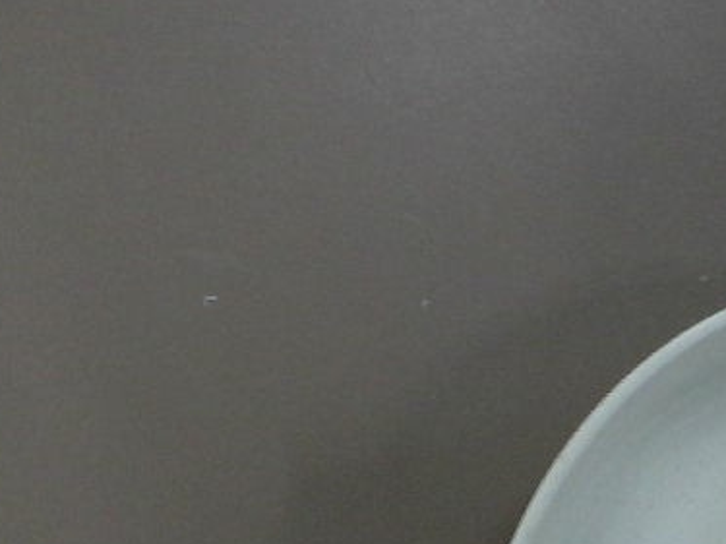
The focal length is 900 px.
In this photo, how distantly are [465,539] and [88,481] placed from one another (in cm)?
7.7

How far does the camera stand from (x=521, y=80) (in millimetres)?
216

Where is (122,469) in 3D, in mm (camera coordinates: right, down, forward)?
(-47, 39, 178)

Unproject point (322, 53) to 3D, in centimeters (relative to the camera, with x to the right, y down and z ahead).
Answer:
(-0.9, -5.0, 20.9)

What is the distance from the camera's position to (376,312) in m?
0.20

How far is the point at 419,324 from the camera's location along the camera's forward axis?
196mm

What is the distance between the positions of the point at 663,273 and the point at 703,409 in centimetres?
3.6

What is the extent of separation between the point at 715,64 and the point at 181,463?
16.2cm

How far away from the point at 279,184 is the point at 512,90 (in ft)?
0.20

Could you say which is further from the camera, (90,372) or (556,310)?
(556,310)

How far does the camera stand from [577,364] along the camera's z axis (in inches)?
7.89

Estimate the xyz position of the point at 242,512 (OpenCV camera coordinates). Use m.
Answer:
(-0.024, 0.048, 0.180)

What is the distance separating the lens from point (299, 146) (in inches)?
7.95

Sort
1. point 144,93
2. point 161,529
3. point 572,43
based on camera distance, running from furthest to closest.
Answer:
point 572,43, point 144,93, point 161,529

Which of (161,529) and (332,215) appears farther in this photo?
(332,215)

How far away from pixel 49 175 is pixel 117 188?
1.4cm

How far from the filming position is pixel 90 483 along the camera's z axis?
17.6 cm

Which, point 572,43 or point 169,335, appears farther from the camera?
point 572,43

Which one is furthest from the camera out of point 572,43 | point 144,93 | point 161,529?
point 572,43

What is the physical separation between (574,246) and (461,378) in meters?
0.04

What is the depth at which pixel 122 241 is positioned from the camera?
0.19 m

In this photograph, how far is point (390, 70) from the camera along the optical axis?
0.21 metres

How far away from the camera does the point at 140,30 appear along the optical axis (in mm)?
202
